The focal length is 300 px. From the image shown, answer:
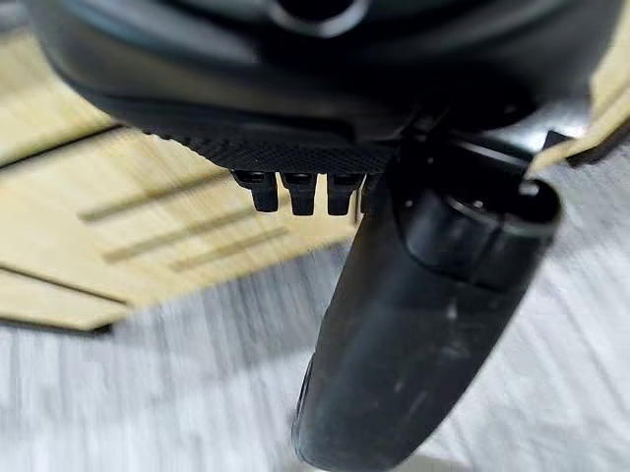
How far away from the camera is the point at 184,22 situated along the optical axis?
0.130ft

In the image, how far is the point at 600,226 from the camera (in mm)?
665

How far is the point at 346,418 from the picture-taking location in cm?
7.5

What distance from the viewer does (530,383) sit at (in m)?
0.572

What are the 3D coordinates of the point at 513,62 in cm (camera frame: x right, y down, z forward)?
(2.6, -2.6, 4.2)

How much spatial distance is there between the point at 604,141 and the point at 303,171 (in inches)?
32.25

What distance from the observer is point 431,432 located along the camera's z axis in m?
0.072

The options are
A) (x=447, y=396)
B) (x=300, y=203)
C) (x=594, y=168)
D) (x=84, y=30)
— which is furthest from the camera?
(x=594, y=168)

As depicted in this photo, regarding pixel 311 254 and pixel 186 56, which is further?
pixel 311 254

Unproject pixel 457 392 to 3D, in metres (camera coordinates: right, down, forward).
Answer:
(0.027, 0.030, 0.064)

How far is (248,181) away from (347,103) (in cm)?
8.7

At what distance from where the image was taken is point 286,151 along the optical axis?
75mm

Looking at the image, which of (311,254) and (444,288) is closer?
(444,288)

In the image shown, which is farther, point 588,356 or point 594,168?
point 594,168

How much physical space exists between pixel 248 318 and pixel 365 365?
655 millimetres

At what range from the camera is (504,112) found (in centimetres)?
4.9

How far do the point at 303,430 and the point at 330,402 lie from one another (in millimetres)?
23

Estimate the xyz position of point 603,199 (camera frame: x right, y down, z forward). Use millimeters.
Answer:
(628, -114, 686)

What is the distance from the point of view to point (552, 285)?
2.073ft

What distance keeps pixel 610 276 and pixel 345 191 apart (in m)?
0.759

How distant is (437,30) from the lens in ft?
0.126

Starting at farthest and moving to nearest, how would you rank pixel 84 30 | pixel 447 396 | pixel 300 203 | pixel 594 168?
pixel 594 168 > pixel 300 203 > pixel 447 396 > pixel 84 30

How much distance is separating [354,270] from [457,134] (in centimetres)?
3.2
